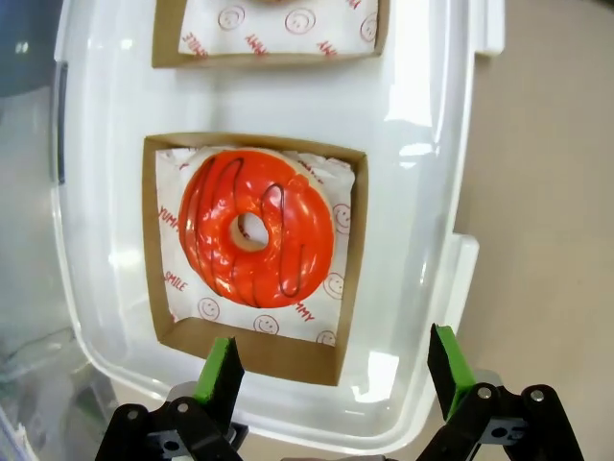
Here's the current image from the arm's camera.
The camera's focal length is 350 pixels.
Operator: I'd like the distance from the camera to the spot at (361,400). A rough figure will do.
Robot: 23 centimeters
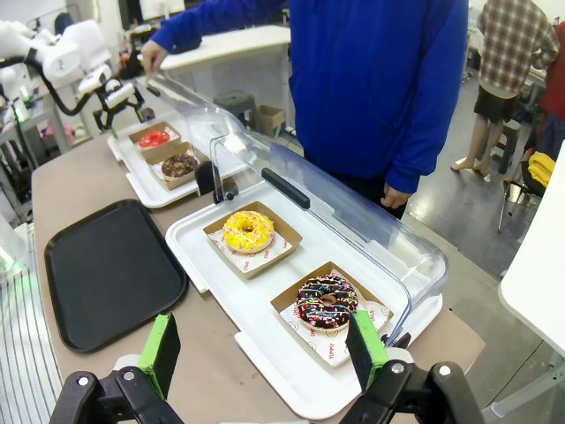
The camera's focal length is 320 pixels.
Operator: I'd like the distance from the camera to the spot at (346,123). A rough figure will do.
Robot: 65 centimeters
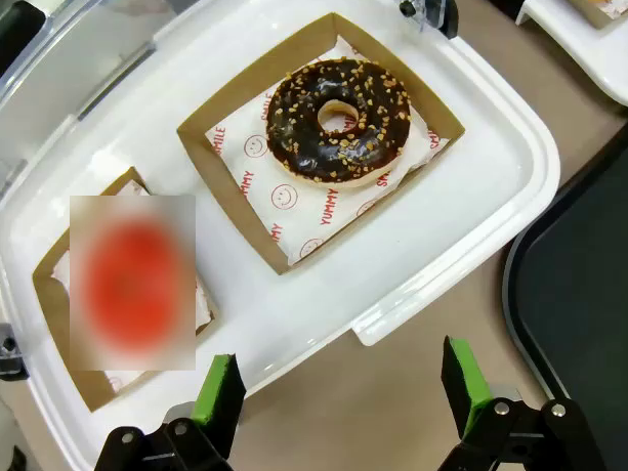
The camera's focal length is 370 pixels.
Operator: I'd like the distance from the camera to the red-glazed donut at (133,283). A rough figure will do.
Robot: 22 centimeters
